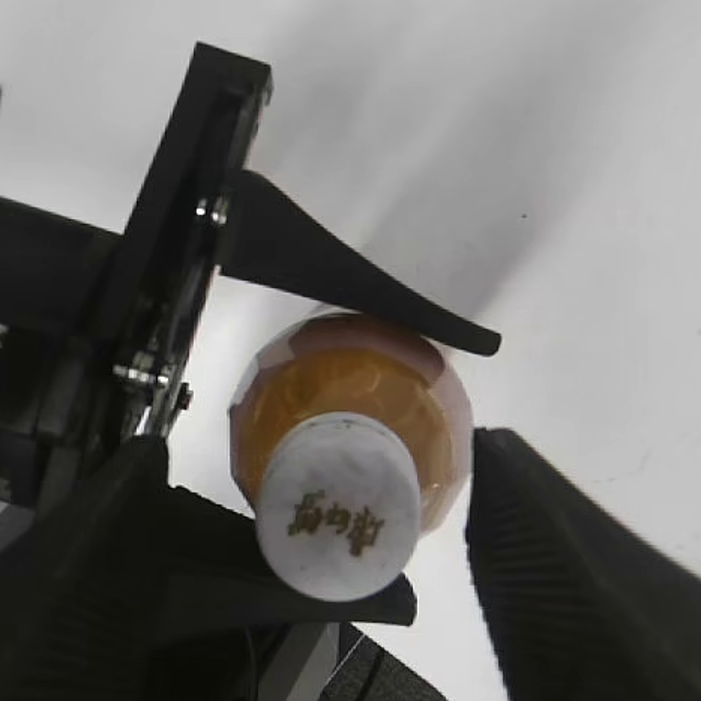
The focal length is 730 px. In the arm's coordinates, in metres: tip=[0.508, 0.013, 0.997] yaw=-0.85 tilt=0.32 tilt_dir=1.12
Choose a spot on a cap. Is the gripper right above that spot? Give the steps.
Cap: pixel (341, 524)
Where the gripper would land: (322, 481)
Error right in the picture ≈ 0.003 m
Error up in the picture ≈ -0.008 m
Picture right, in the arm's axes = (cos(yaw), sin(yaw)) = (cos(-0.85), sin(-0.85)) = (0.660, -0.751)
Picture up, in the arm's axes = (-sin(yaw), cos(yaw)) = (0.751, 0.660)
Move = error right × picture right + error up × picture up = 0.003 × (0.660, -0.751) + (-0.008) × (0.751, 0.660) = (-0.004, -0.008) m
Target = tip + move = (0.508, 0.013) + (-0.004, -0.008) = (0.504, 0.005) m
Distance to move = √((-0.004)² + (-0.008)²) = 0.009 m
Lined up (within 0.02 m)? 0.009 < 0.02, so yes
